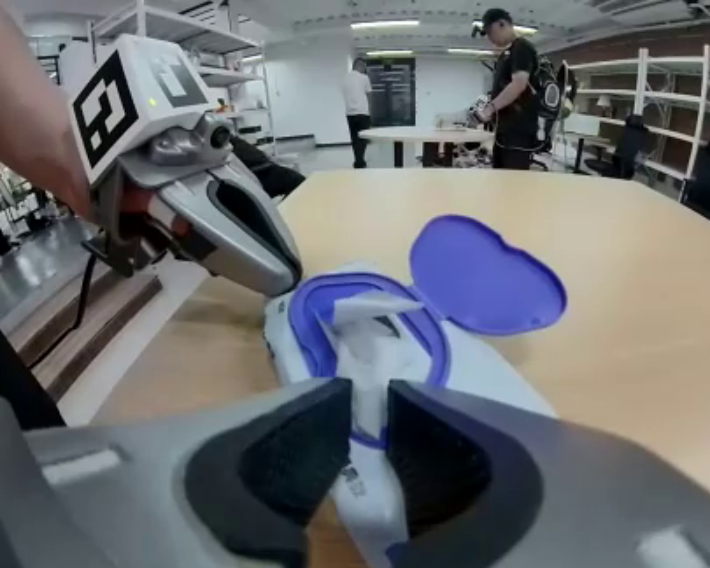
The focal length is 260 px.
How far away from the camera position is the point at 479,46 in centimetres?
391.8

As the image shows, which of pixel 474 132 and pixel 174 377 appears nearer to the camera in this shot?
pixel 174 377

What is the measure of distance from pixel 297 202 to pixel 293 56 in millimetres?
6456

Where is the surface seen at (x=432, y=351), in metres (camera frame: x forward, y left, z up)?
(0.134, -0.040, -0.036)

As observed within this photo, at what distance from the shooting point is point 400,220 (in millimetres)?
379

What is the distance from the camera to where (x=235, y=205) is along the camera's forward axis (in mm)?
196

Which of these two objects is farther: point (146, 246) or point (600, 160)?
point (600, 160)

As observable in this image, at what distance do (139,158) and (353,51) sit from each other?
21.204 ft

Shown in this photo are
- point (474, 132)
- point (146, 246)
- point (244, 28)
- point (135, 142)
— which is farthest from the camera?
point (244, 28)

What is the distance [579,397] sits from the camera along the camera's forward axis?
0.135 metres

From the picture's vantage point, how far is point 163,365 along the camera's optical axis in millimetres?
187

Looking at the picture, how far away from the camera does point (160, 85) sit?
0.370 feet

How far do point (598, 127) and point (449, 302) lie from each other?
456.0 centimetres

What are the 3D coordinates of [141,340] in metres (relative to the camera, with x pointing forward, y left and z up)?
(1.277, 1.203, -0.352)

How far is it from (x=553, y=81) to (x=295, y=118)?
5588 mm

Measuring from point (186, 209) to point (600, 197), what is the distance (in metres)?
0.717

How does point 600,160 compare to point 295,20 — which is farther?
point 295,20

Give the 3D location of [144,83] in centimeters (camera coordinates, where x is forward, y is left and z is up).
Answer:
(10.1, 12.2, 10.9)

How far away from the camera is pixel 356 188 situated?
1.728 ft

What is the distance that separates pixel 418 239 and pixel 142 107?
19.0 centimetres

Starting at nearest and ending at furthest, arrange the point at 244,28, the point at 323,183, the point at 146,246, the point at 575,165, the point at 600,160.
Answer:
the point at 146,246 < the point at 323,183 < the point at 600,160 < the point at 575,165 < the point at 244,28

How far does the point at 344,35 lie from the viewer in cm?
419.6

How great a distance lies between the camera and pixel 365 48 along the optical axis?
4.317m
